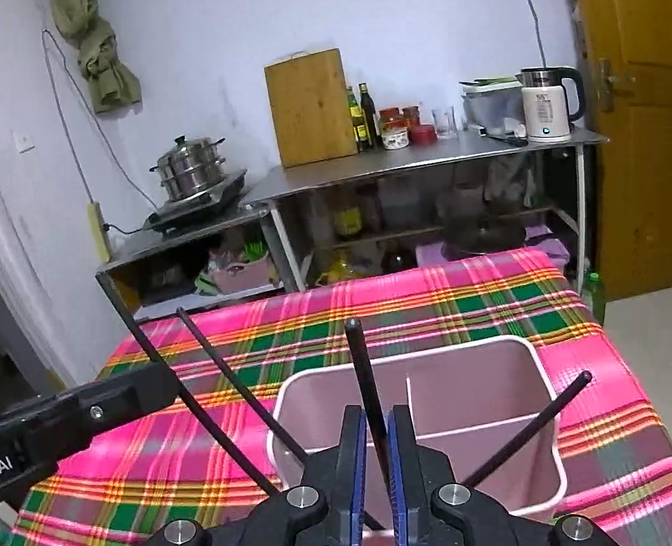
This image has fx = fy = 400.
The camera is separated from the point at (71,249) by 1.21 m.
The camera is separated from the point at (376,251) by 1.68 m.
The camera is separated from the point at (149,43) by 1.40 m.
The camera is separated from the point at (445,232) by 1.45 m.
